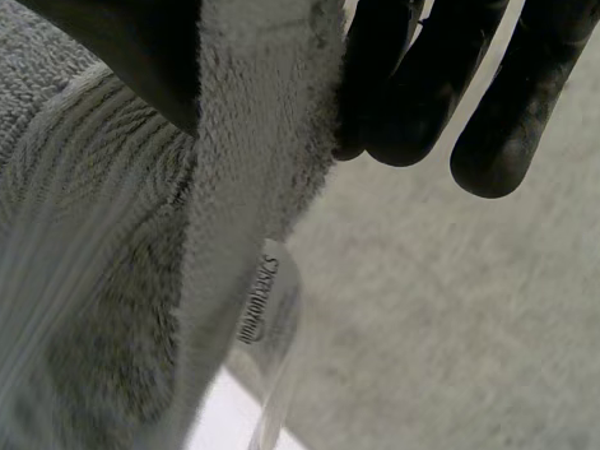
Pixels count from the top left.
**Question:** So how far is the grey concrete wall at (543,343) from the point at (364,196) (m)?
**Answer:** Around 0.303 meters.

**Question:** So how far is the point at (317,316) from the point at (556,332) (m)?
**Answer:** Around 0.315 meters.

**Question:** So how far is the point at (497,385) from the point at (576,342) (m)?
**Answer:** Around 0.117 meters.

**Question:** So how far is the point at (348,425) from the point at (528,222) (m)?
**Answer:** Around 0.370 meters.

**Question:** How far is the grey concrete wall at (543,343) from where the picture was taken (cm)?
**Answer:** Around 64.4 centimeters.

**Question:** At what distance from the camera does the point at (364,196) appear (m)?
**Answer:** Around 0.672 meters.

